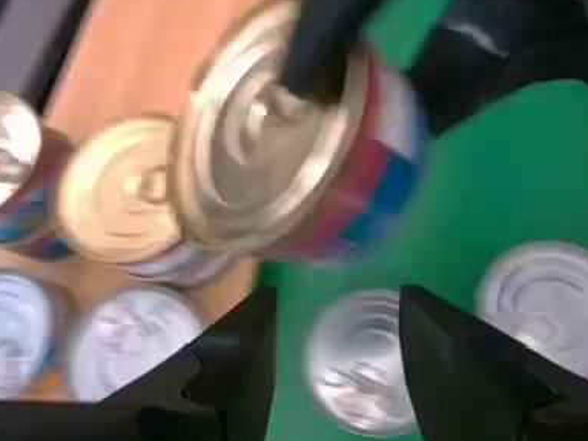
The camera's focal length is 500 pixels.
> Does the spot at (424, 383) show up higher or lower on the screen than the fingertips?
lower
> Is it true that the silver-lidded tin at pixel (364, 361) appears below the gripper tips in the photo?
yes
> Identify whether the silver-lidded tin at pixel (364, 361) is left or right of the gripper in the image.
right
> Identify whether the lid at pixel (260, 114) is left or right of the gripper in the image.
left
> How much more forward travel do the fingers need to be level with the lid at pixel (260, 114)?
5.4 cm
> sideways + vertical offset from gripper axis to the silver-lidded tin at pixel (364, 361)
3.2 cm right, 12.5 cm down
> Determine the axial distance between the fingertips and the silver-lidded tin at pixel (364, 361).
15.7 cm
